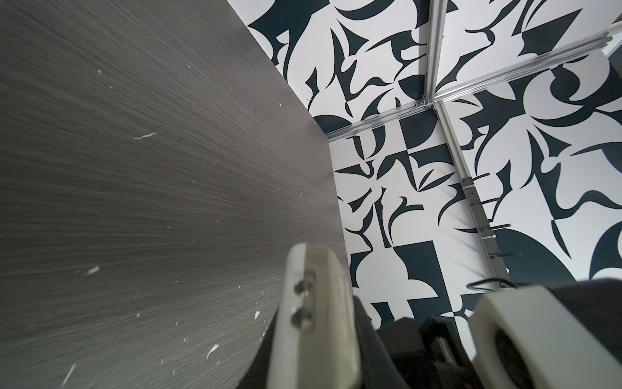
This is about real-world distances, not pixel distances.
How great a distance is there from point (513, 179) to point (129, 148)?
944mm

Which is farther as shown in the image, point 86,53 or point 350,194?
point 350,194

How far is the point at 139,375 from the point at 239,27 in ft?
1.687

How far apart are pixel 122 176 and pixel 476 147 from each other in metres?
0.928

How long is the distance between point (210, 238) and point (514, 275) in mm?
831

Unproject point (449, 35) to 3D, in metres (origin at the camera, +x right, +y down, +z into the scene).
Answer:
(0.365, -0.393, 0.607)

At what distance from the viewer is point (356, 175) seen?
0.898 metres

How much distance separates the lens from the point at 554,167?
668mm

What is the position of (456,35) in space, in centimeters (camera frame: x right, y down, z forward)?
(38.8, -39.6, 61.2)

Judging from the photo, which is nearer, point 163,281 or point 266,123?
point 163,281

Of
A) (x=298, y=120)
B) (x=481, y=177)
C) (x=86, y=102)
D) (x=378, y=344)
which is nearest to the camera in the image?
(x=378, y=344)

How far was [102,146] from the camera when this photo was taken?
0.179m

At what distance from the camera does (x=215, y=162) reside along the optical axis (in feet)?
0.954

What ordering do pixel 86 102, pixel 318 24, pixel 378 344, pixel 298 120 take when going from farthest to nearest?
1. pixel 298 120
2. pixel 318 24
3. pixel 86 102
4. pixel 378 344

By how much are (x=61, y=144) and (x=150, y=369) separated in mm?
174

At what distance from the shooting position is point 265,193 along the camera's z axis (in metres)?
0.385

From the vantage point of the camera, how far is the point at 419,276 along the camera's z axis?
0.735 m

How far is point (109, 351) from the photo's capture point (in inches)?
6.09

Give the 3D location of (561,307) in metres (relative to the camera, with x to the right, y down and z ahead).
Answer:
(0.076, 0.036, 0.068)

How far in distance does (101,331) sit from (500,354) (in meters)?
0.234

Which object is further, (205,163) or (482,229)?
(482,229)

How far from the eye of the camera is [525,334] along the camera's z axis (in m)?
0.065

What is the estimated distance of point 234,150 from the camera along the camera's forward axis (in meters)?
0.335
